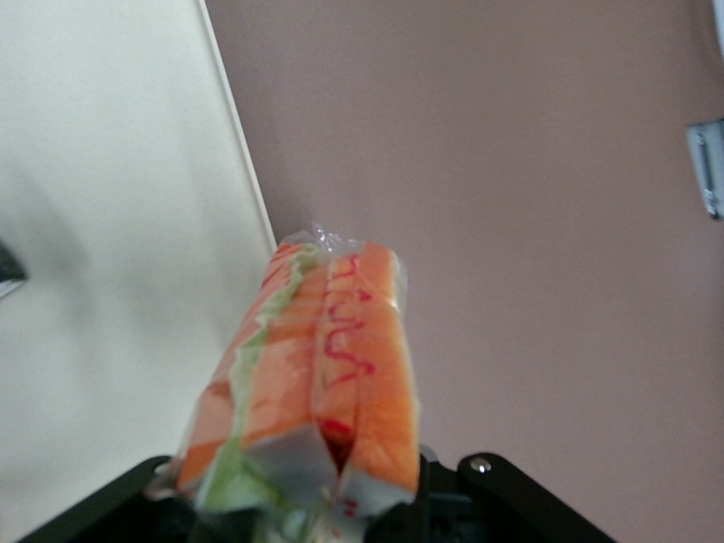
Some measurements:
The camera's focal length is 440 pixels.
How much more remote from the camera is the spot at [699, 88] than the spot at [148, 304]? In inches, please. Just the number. 3.5
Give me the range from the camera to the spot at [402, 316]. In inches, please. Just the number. 11.6
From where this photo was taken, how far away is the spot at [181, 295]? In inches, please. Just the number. 10.5
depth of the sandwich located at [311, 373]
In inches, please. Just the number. 3.6
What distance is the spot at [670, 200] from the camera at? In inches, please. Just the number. 13.5
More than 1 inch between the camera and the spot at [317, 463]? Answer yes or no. Yes.
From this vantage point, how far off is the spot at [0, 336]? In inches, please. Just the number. 9.6
